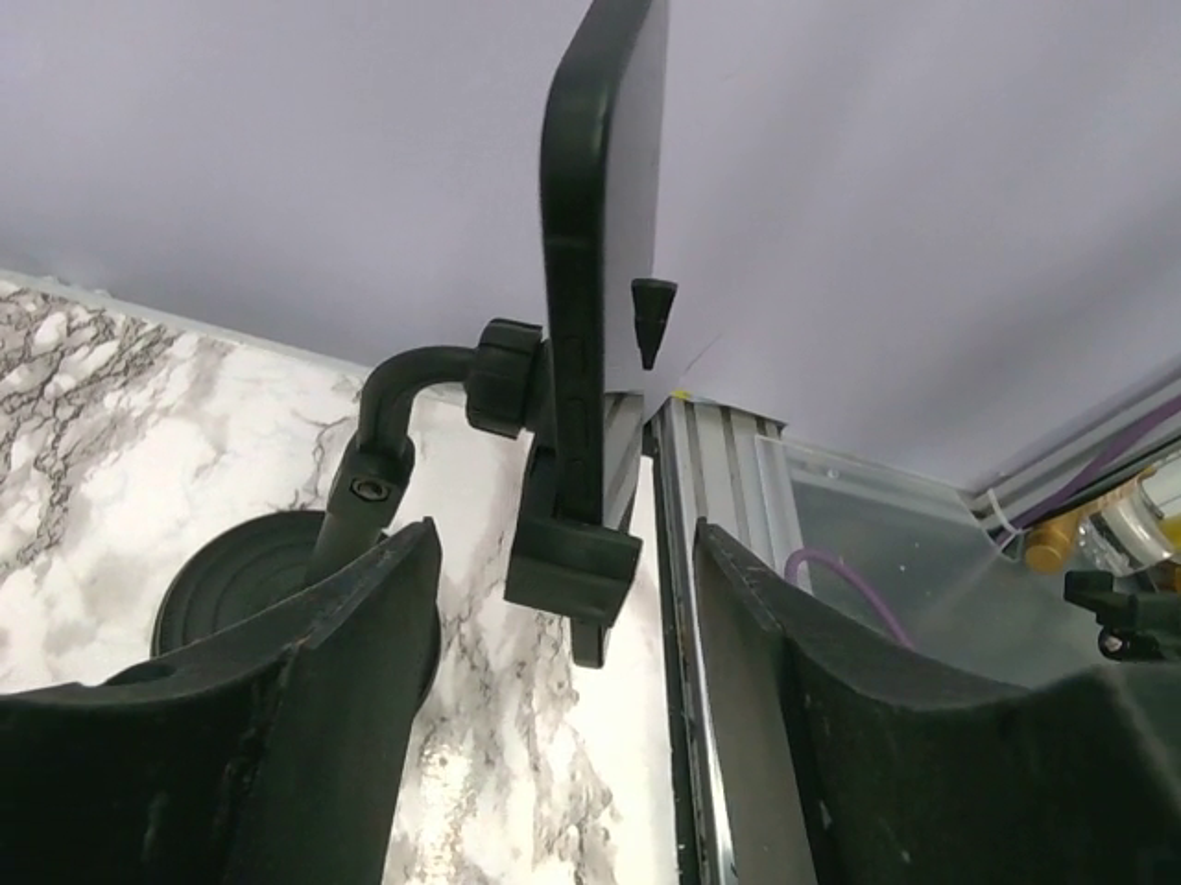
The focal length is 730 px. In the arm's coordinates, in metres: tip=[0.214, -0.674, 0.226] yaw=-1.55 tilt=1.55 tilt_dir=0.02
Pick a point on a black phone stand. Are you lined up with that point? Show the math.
Black phone stand: at (572, 554)
Where the gripper would land, going straight down: (564, 542)
Offset right in the picture ≈ -0.004 m
Offset up in the picture ≈ -0.012 m
Picture right, in the arm's axes = (cos(yaw), sin(yaw)) = (cos(-1.55), sin(-1.55)) = (0.021, -1.000)
Picture up, in the arm's axes = (-sin(yaw), cos(yaw)) = (1.000, 0.021)
Move = offset right × picture right + offset up × picture up = -0.004 × (0.021, -1.000) + (-0.012) × (1.000, 0.021) = (-0.012, 0.004) m
Goal = tip + move = (0.214, -0.674) + (-0.012, 0.004) = (0.202, -0.670) m
Distance to move = √((-0.012)² + 0.004²) = 0.013 m
Lined up (within 0.02 m)? 0.013 < 0.02, so yes
